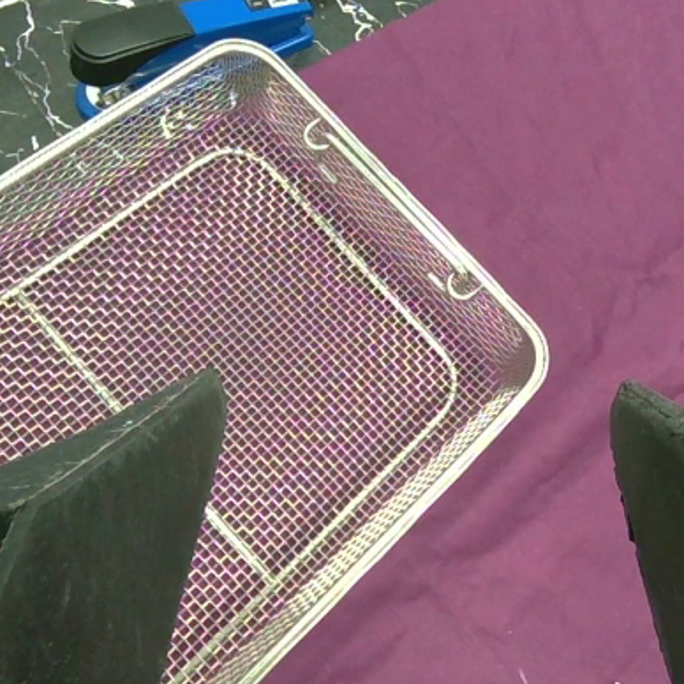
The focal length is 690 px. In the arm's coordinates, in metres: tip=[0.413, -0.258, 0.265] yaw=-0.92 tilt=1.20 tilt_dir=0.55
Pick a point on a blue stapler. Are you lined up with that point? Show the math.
Blue stapler: at (129, 46)
Spot straight below the gripper: (302, 477)
Error right in the picture ≈ -0.111 m
Error up in the picture ≈ 0.218 m
Picture right, in the arm's axes = (cos(yaw), sin(yaw)) = (cos(-0.92), sin(-0.92)) = (0.606, -0.796)
Picture up, in the arm's axes = (-sin(yaw), cos(yaw)) = (0.796, 0.606)
Move = error right × picture right + error up × picture up = -0.111 × (0.606, -0.796) + 0.218 × (0.796, 0.606) = (0.106, 0.220) m
Target = tip + move = (0.413, -0.258) + (0.106, 0.220) = (0.519, -0.038) m
Length of the move = √(0.106² + 0.220²) = 0.244 m
Lined up (within 0.02 m)? 0.244 ≥ 0.02, so no
